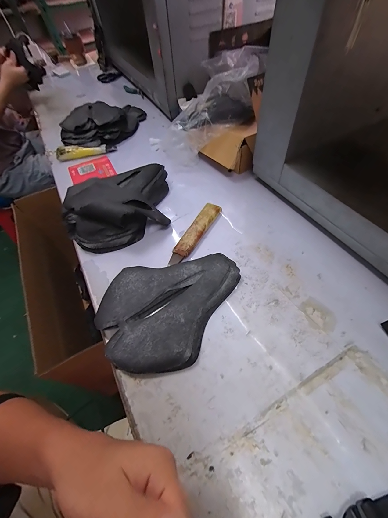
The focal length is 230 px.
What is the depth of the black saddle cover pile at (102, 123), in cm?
78.0
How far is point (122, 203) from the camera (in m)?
0.486
